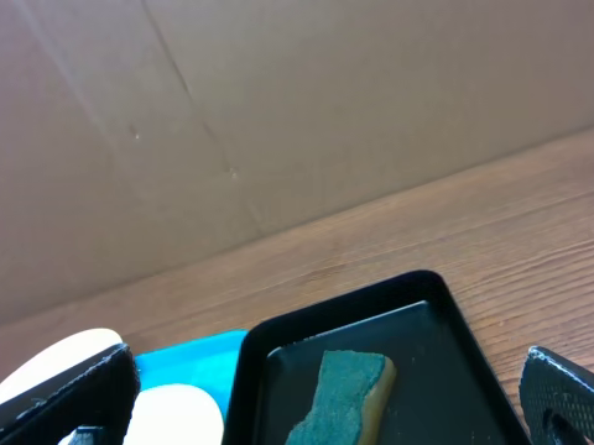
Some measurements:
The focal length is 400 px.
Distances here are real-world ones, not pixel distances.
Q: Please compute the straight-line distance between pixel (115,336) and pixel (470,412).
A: 39.7 centimeters
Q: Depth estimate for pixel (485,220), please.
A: 45.2 centimeters
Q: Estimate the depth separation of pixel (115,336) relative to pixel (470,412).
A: 22.7 centimeters
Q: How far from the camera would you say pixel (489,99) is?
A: 53.9 centimeters
